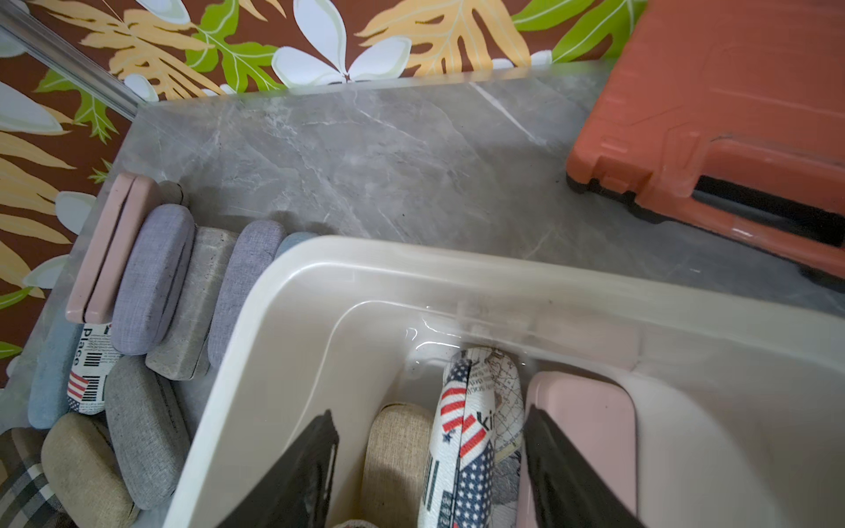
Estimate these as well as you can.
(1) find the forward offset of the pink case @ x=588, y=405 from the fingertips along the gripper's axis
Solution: Approximately 7.4 cm
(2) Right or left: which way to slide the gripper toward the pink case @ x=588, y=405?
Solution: Right
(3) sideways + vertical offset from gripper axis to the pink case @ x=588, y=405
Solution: Right: 10.9 cm, down: 7.7 cm
